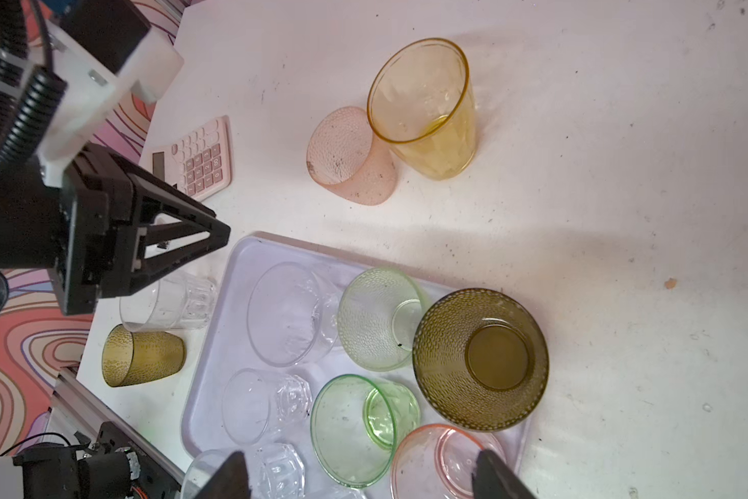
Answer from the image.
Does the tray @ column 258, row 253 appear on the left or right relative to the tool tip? left
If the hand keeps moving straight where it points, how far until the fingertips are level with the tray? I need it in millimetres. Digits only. 347
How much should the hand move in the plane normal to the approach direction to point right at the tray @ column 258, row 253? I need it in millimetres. 122 to the left, 89 down
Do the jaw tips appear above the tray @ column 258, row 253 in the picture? no
